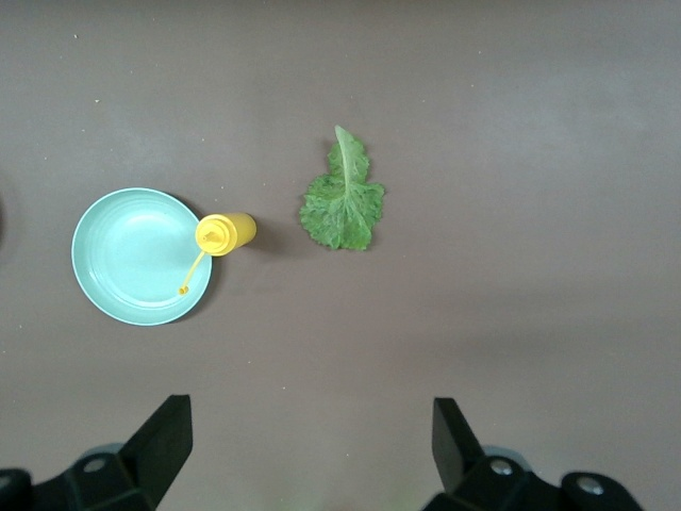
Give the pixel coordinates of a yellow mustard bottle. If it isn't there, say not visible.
x=225, y=234

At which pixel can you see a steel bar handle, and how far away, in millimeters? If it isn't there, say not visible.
not visible

